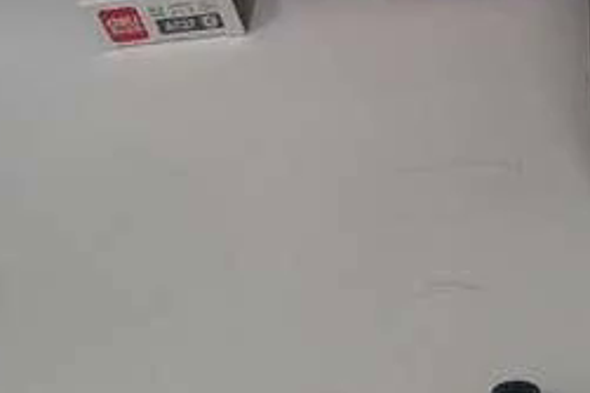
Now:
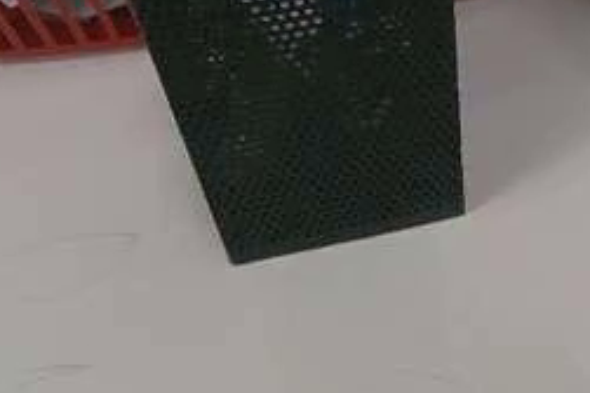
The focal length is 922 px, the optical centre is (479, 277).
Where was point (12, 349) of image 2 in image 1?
[409, 261]
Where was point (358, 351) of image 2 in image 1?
out of view
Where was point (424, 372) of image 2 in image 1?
out of view
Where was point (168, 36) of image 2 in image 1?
out of view
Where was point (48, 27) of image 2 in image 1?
out of view
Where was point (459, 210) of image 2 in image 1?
out of view
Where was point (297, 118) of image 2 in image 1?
out of view
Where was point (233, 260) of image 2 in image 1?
out of view
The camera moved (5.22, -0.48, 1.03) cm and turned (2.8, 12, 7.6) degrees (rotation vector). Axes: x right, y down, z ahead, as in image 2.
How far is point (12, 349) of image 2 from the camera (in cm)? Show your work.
In image 1: (409, 261)
Lens distortion: small
Corrected for the turn = (409, 261) rotated by (-2.8, -12, -7.6) degrees = (211, 329)
Disparity in x = 211 - 12 = 199 px
Pixels from centre = 211 - 479 = -268 px
Depth = (focal length * move right - pixels from centre * move ahead) / disparity = (922 * 5.22 - (-268) * 1.03) / 199 = (4812.84 - (-276.04)) / 199 = 5088.88 / 199 = 25.6 cm
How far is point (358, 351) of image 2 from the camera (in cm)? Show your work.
In image 1: out of view, so can't triangulate
Estimated depth ≈ 25.0 cm
